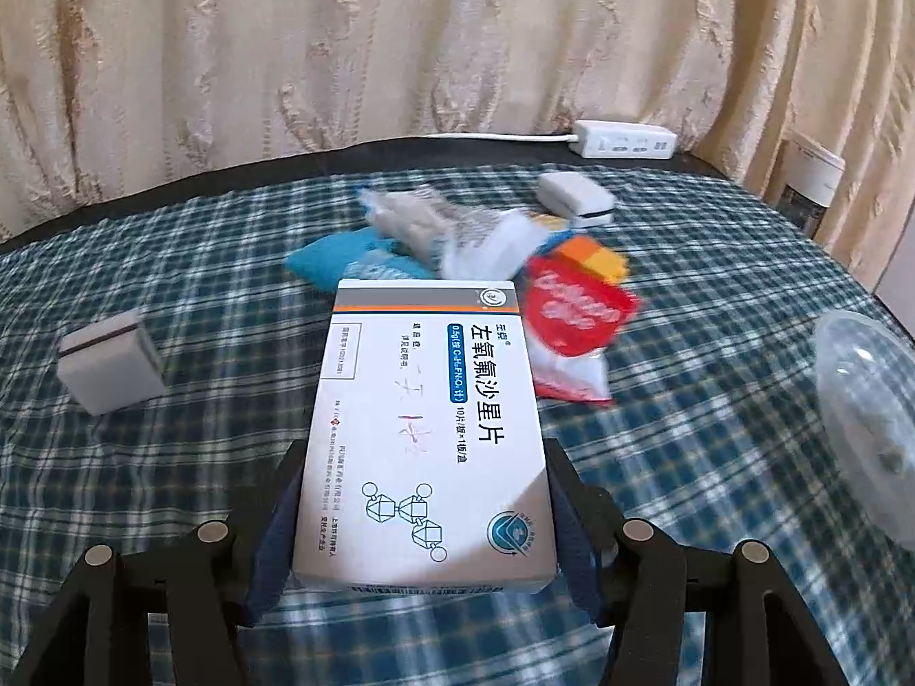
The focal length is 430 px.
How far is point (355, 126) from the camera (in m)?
0.440
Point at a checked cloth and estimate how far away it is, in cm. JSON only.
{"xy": [82, 506], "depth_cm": 14.5}
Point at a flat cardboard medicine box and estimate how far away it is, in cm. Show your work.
Pixel: (426, 437)
Opposite edges: (309, 434), (542, 439)
Size in the image = sqrt((542 - 309)^2 + (439 - 434)^2) = 233 px
Real size ≈ 6.3 cm
Depth = focal length * real size / size in the image = 430 * 6.3 / 233 = 11.6 cm
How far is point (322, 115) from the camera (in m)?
0.420
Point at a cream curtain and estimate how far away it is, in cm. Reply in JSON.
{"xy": [358, 4], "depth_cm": 32.8}
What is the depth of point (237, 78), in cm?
35.2
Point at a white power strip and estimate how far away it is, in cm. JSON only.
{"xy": [626, 138], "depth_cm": 48.7}
